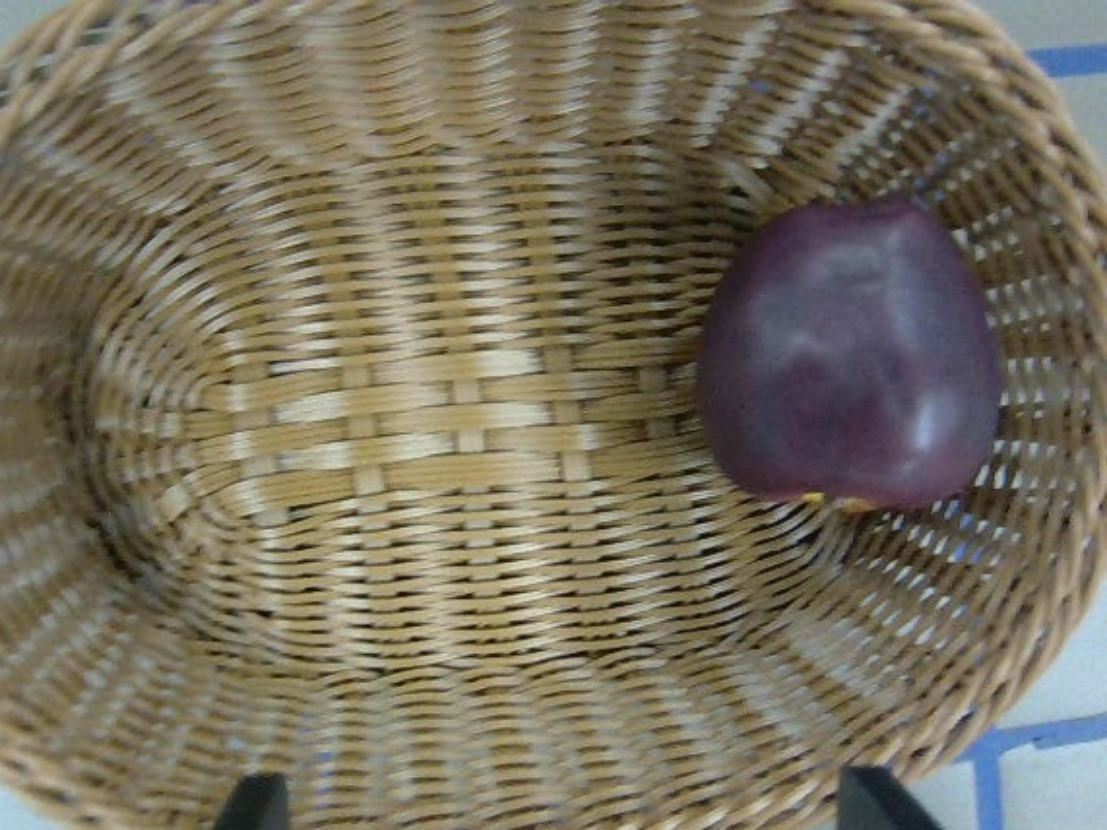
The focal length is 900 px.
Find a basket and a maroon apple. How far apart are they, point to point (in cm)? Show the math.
Basket: pixel (285, 456), depth ≈ 28.7 cm
Maroon apple: pixel (850, 373), depth ≈ 22.8 cm
Gap across the image ≈ 15.9 cm
Depth gap = 28.7 - 22.8 = 5.9 cm
Distance = sqrt(gap across the image^2 + depth gap^2) = sqrt(15.9^2 + 5.9^2) = 17.0 cm
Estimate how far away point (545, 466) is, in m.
0.295
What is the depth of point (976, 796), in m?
0.330
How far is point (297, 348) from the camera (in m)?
0.283
